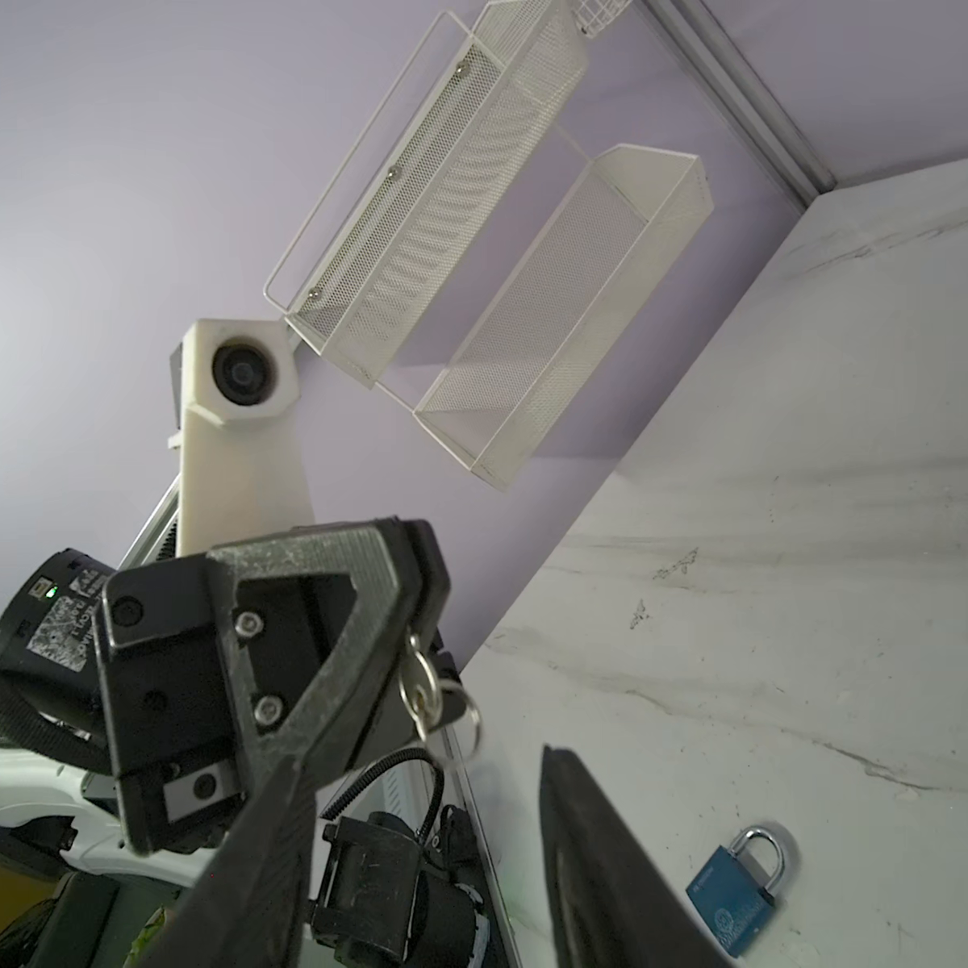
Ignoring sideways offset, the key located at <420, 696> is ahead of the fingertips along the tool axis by 1.9 cm.
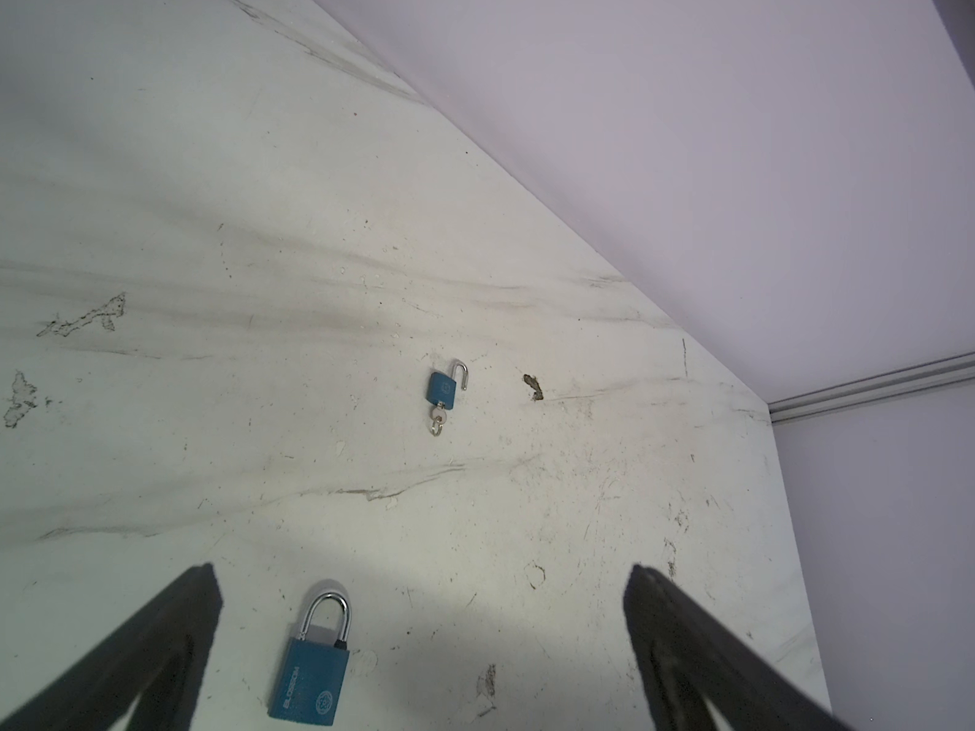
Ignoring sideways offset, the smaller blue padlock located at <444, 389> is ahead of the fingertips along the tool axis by 24.9 cm.
